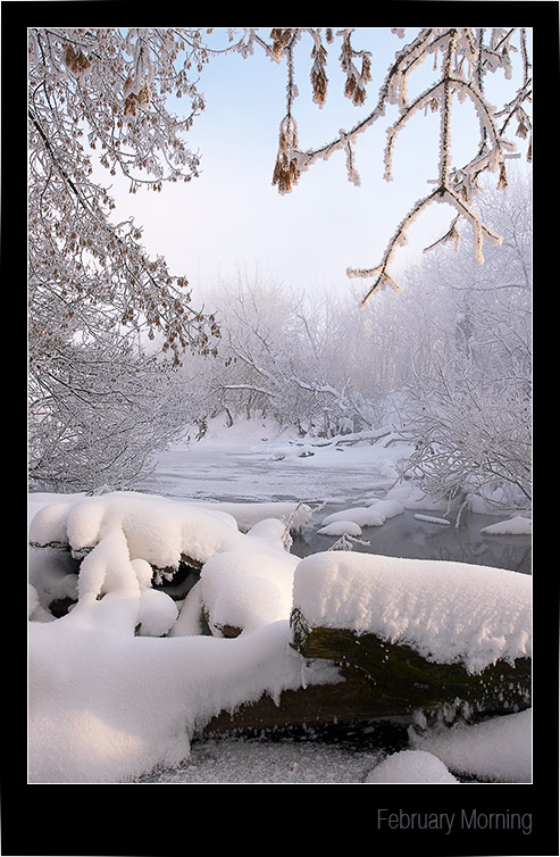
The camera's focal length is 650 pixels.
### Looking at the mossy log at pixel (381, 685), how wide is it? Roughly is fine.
around 0.4 m

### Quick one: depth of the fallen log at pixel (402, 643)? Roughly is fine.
around 2.7 m

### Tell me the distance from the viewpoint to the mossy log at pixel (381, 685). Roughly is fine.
around 2.8 m

